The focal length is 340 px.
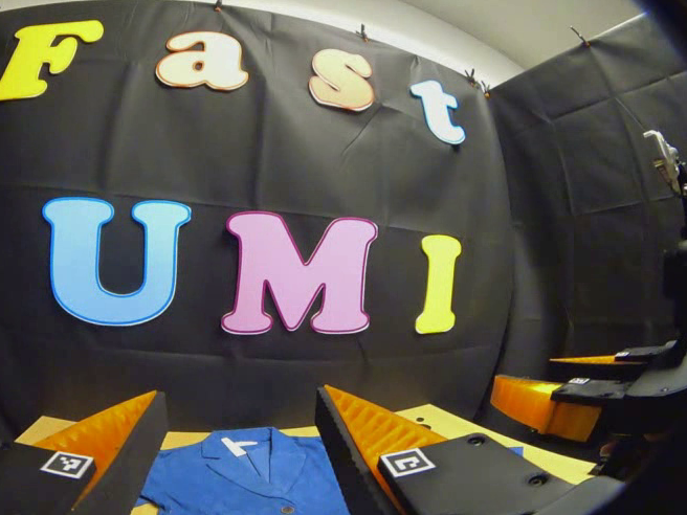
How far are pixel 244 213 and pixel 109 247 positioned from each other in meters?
0.316

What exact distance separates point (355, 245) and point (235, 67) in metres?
0.593

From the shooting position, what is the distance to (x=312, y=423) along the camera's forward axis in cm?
81.0

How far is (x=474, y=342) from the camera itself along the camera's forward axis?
1033mm

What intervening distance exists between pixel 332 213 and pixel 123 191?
0.490 m

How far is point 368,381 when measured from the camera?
868mm

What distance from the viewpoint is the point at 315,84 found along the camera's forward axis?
31.52 inches

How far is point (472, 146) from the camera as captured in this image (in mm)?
1057

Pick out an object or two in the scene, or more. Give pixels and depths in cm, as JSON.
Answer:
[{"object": "table", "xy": [455, 426], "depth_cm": 85.8}]

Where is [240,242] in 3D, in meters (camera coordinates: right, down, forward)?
(-0.225, -0.038, 0.708)

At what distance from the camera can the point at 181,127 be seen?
645mm

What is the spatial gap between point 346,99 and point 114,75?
0.618 m

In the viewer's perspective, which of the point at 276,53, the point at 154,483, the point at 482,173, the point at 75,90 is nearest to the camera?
the point at 154,483

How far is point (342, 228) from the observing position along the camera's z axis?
2.606 feet

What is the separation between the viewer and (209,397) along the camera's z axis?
70.7cm

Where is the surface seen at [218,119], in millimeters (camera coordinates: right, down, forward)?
(-272, -369, 679)

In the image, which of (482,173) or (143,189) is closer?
(143,189)

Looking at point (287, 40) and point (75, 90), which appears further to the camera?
point (287, 40)
